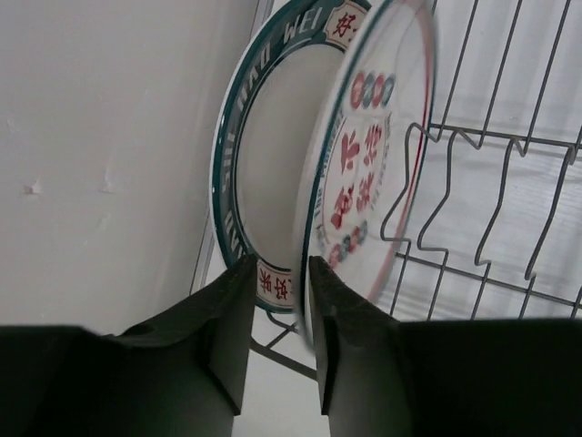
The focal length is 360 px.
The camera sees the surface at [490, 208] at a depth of 288 millimeters.
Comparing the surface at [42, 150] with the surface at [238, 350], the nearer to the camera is the surface at [238, 350].
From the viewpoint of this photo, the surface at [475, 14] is 289 millimeters away.
